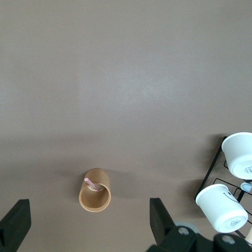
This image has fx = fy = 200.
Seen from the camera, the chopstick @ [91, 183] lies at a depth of 55 centimeters.
